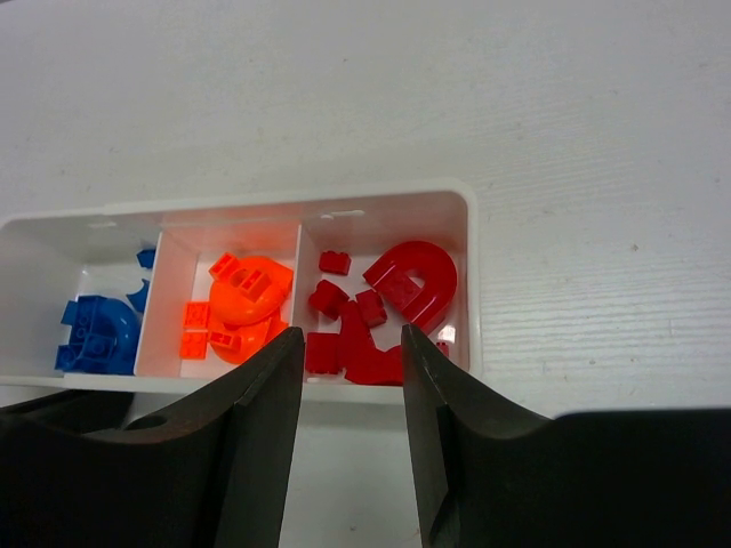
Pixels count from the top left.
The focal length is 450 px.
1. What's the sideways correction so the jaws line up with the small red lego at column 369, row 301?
Roughly 0.6 cm to the right.
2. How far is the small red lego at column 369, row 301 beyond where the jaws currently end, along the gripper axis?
6.2 cm or so.
